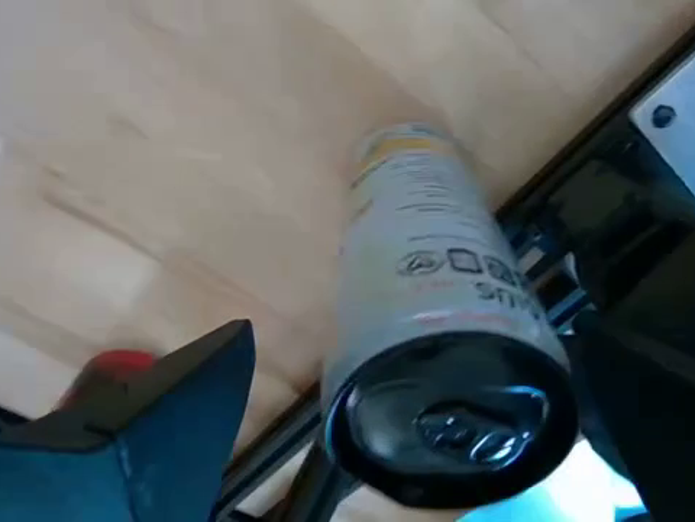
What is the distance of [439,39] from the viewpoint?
20.1 cm

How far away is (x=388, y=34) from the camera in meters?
0.20

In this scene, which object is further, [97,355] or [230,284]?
[97,355]

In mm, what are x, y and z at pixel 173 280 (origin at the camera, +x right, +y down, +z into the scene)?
(-98, 11, 275)

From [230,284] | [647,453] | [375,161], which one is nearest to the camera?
[647,453]

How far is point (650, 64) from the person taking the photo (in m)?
0.20

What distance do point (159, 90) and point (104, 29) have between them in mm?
31

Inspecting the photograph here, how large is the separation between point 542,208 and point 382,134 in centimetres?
8.3

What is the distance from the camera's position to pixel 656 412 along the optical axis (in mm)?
82

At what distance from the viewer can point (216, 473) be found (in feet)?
0.29

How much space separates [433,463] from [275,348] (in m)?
0.20

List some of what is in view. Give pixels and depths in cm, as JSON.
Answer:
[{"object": "slim white can", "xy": [445, 348], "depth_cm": 9.1}]

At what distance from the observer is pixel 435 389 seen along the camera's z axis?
0.307 ft

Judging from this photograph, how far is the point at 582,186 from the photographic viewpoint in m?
0.20

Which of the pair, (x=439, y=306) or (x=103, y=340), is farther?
(x=103, y=340)

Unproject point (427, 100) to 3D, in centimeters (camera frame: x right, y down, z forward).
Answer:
(3.7, -7.3, 21.4)

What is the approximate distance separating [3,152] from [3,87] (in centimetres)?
3.3

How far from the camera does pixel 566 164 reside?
0.696 ft
